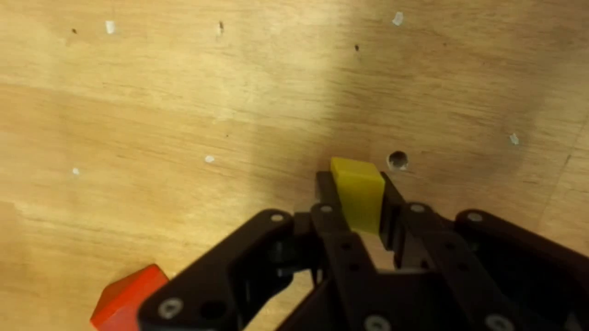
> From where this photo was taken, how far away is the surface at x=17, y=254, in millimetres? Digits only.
231
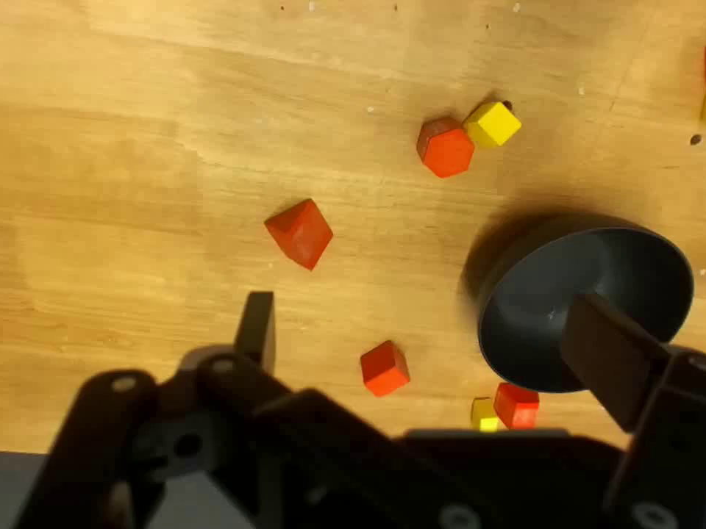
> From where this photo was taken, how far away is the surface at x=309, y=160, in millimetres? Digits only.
426
